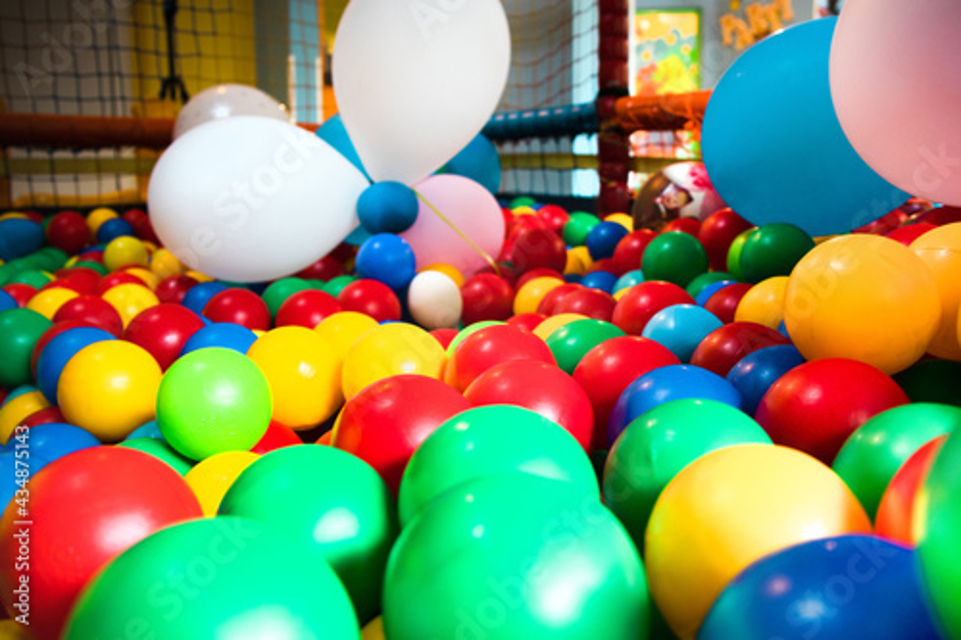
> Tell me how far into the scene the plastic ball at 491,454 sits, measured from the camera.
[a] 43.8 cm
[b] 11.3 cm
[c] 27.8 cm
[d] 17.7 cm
a
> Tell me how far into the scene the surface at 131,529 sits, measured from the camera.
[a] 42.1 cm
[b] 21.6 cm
a
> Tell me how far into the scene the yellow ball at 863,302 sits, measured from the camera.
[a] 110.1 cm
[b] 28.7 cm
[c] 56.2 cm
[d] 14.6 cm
c
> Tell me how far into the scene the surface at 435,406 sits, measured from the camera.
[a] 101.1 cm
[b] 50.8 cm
b
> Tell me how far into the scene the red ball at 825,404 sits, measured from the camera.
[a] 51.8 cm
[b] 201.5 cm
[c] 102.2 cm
a
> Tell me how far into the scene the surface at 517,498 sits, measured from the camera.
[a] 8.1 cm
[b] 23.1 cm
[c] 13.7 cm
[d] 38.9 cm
d
